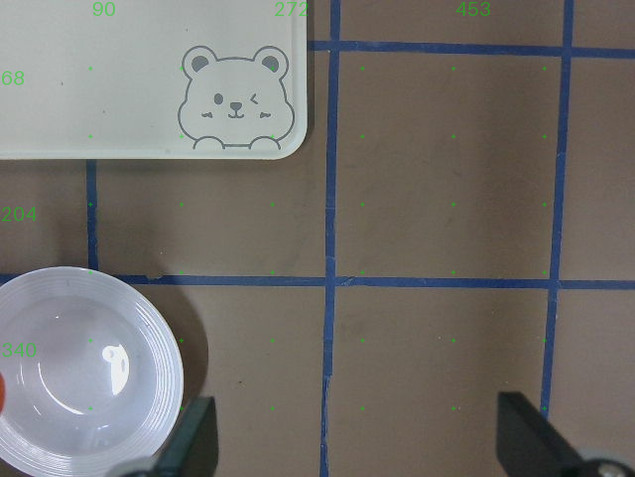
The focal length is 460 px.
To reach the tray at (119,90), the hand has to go left.
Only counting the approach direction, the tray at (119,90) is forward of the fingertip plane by 31.8 cm.
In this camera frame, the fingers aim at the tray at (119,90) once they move up.
